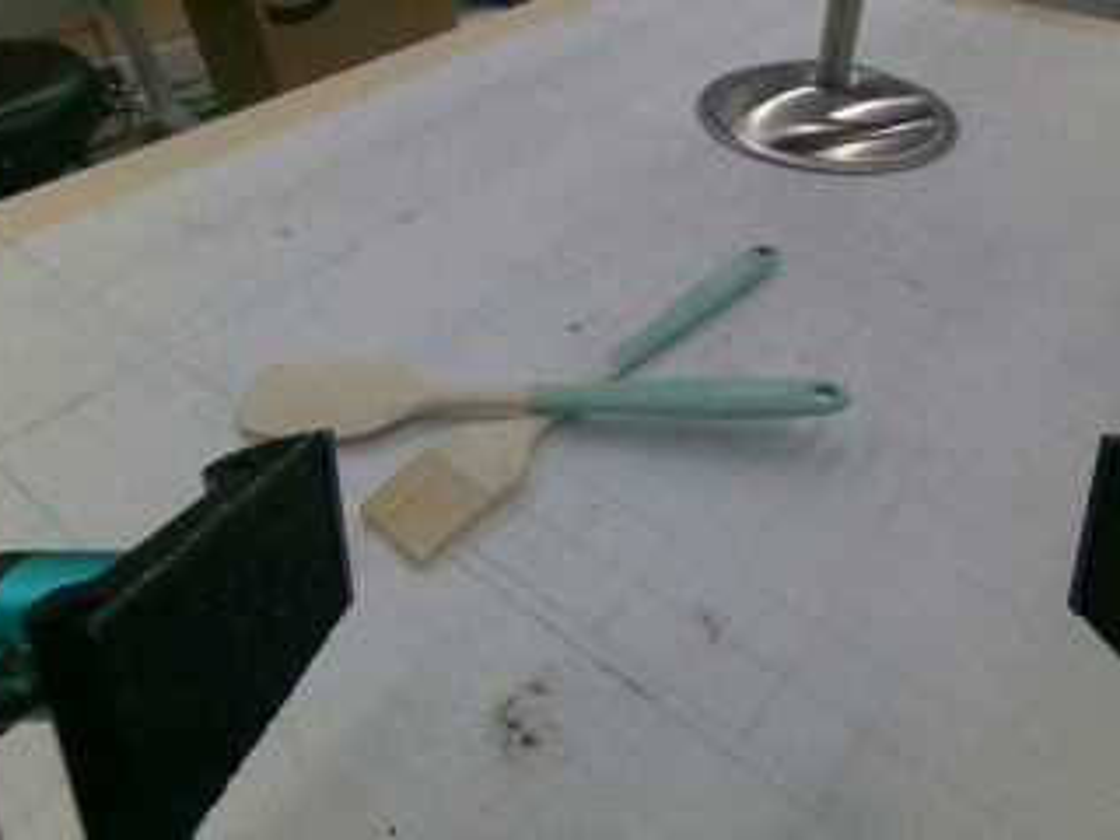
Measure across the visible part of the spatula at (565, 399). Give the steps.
True span ≈ 21.2 cm
Edge pixels: (239, 399), (848, 399)
Apparent span = 848 − 239 = 609 px
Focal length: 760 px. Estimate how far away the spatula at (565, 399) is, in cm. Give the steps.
Distance from the camera = focal length × true span ÷ apparent span = 760 × 21.2 ÷ 609 = 26.5 cm
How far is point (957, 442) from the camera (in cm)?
25.9
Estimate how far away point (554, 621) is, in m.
0.211
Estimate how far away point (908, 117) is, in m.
0.431
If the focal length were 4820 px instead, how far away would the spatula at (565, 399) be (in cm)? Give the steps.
Distance from the camera = focal length × true span ÷ apparent span = 4820 × 21.2 ÷ 609 = 167.8 cm
